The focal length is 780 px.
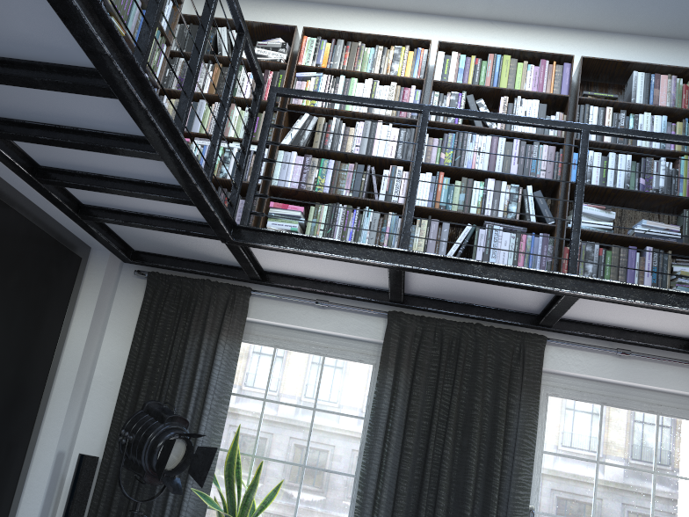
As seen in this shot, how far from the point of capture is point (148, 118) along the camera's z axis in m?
2.67

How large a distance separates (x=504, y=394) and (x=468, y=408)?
0.71 ft

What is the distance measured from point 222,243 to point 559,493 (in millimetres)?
2431

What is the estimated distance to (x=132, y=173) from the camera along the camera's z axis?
3519 millimetres

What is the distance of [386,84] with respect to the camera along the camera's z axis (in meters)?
5.10

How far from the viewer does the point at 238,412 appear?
489 cm

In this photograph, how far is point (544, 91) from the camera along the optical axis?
4.92 m

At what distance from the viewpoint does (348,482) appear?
4.74 meters

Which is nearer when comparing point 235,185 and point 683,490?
point 235,185

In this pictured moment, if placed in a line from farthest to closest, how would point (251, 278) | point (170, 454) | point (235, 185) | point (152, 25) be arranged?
point (251, 278) → point (235, 185) → point (170, 454) → point (152, 25)

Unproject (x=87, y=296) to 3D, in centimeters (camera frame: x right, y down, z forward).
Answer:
(-158, 24, 474)

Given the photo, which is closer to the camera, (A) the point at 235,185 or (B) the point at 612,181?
(A) the point at 235,185

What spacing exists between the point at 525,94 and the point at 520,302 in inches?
53.2

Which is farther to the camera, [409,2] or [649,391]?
[409,2]

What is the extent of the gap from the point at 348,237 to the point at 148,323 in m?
1.35

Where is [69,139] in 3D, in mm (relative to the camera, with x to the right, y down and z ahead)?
(-1116, -483, 3100)

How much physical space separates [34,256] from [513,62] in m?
3.14

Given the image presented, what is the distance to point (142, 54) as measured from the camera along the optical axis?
2568mm

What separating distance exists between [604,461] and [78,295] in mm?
3296

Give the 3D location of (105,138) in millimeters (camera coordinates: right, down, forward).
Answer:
(-968, -484, 3089)

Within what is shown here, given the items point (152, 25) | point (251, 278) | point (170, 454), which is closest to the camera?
point (152, 25)

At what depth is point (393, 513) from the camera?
4412mm

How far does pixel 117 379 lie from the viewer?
4.85m
